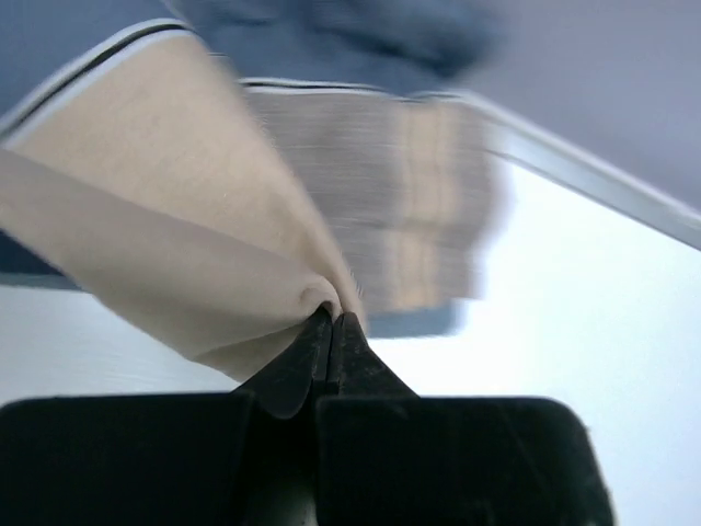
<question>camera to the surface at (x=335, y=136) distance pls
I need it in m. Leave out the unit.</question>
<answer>0.272</answer>
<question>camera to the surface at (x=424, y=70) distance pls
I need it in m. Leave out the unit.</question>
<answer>0.294</answer>
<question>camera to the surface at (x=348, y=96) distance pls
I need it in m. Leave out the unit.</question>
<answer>0.277</answer>
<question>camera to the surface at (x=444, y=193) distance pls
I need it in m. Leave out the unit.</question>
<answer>0.291</answer>
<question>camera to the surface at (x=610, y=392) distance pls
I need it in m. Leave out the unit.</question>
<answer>0.338</answer>
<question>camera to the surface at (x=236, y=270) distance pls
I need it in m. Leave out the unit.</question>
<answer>0.146</answer>
